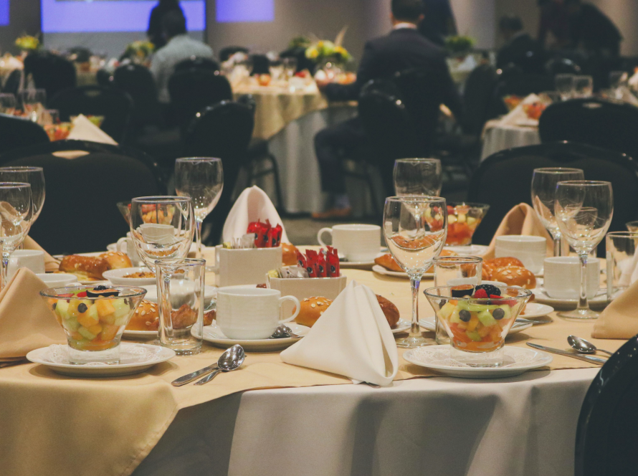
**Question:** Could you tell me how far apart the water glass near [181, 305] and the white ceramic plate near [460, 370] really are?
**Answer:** My estimate is 0.35 m.

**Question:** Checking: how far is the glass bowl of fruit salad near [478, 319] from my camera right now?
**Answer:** About 1.43 m.

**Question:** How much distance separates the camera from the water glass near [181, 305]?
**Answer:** Approximately 1.55 m.

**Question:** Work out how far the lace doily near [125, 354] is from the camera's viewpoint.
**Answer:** I'd estimate 1.49 m.

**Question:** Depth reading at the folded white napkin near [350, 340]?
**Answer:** Roughly 1.45 m from the viewpoint.

